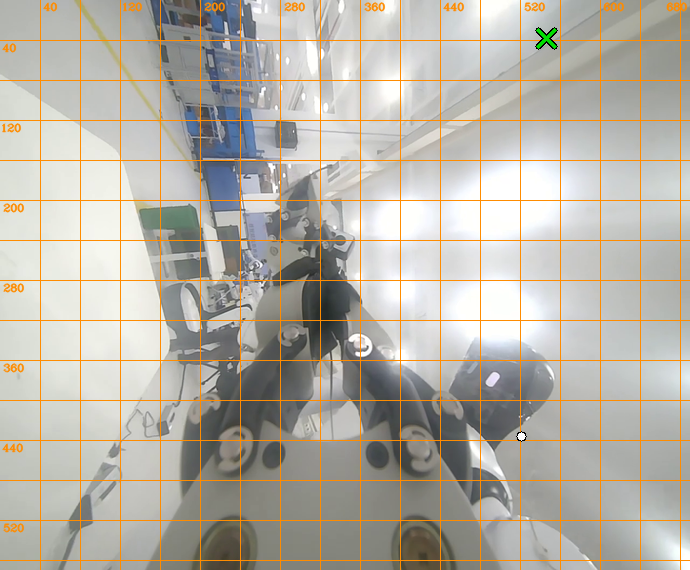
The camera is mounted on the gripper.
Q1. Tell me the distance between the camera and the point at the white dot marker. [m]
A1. 5.20

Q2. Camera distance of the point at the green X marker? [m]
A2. 3.87

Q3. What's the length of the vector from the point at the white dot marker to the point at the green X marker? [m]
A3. 7.40

